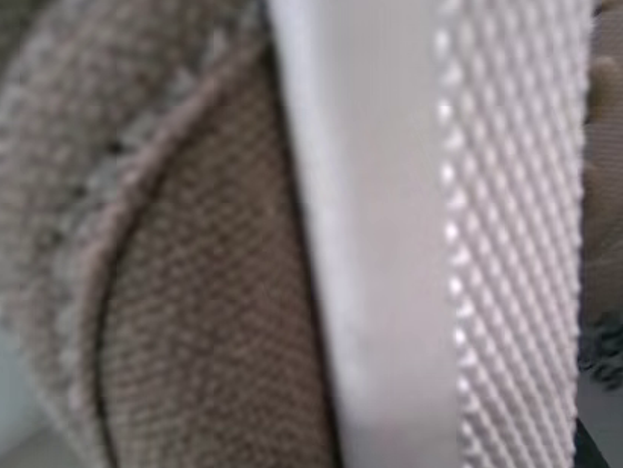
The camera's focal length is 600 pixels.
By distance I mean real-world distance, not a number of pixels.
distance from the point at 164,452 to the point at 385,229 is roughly 3.3 cm
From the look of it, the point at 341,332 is 6.4 cm from the camera.
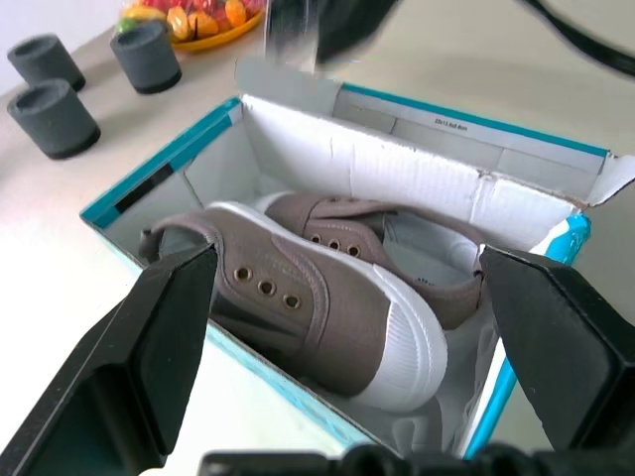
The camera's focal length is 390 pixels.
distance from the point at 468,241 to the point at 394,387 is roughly 8.4 cm
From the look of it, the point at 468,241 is 20.0 cm from the camera.
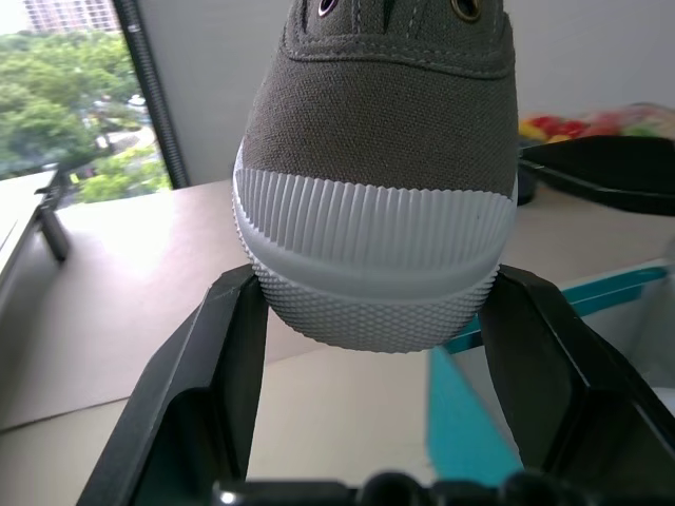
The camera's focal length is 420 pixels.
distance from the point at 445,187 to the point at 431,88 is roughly 1.7 cm
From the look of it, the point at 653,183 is 11.4 cm from the camera.
